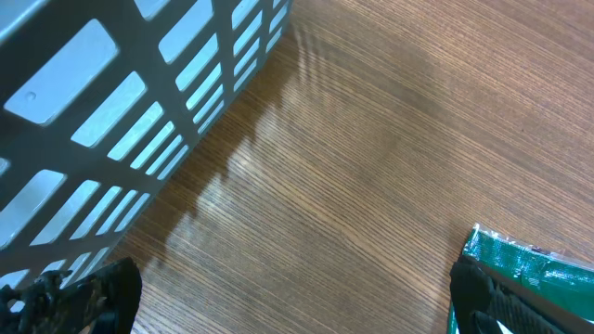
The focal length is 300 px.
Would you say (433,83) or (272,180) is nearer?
(272,180)

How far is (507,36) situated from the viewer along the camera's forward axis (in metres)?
0.288

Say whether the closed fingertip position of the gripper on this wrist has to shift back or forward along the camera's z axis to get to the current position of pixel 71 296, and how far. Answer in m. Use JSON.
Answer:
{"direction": "back", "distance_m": 0.025}

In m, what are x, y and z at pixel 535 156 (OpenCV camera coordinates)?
(0.209, -0.010, 0.261)

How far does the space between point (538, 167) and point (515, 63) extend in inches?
3.98

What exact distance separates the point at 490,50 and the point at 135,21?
0.314 m

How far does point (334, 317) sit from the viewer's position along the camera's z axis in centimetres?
21.6

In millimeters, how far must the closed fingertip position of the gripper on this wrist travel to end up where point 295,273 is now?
133

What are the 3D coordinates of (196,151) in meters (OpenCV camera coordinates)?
(-0.079, -0.013, 0.234)

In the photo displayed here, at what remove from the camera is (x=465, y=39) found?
0.283 meters

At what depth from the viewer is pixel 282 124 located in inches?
9.68

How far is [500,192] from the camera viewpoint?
0.250 m

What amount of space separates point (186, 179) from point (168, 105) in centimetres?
11.6

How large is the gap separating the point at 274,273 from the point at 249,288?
0.067 ft

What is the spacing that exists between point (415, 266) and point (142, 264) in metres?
0.201

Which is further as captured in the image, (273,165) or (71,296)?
(273,165)

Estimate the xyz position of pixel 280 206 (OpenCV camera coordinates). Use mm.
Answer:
(-13, 29, 231)

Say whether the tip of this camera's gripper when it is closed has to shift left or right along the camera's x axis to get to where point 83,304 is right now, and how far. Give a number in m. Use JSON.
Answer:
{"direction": "left", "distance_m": 0.049}

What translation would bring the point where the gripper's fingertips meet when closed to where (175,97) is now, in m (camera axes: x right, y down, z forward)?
(-0.049, -0.063, 0.029)

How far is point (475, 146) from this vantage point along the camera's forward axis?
0.847ft

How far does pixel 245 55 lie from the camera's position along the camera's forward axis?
0.565 ft

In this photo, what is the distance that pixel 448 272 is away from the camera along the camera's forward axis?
0.231 metres

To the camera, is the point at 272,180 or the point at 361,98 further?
the point at 361,98

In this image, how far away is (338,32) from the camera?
0.271m

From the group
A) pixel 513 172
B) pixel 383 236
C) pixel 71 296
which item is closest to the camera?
pixel 71 296

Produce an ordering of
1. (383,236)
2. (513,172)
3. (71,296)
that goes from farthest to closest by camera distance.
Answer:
(513,172) → (383,236) → (71,296)

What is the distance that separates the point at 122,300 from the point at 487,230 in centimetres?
25.7
